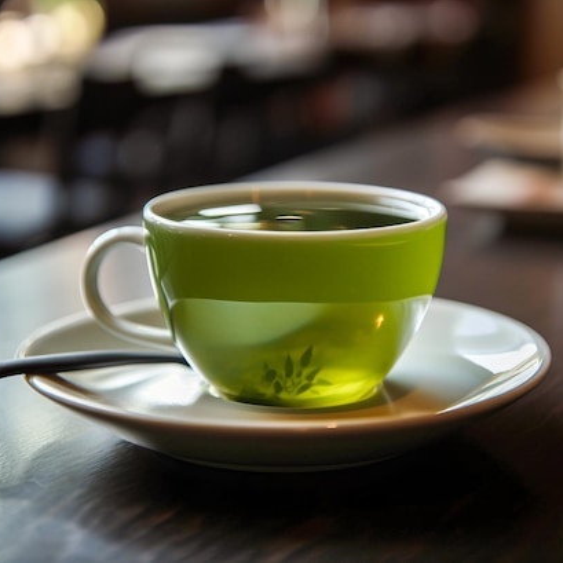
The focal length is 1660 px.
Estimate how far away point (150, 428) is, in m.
0.445
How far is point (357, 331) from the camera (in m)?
0.494
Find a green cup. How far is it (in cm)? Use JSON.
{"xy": [284, 284], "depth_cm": 48.2}
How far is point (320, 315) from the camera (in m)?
0.488
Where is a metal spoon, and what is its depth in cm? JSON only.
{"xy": [68, 362], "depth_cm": 50.1}
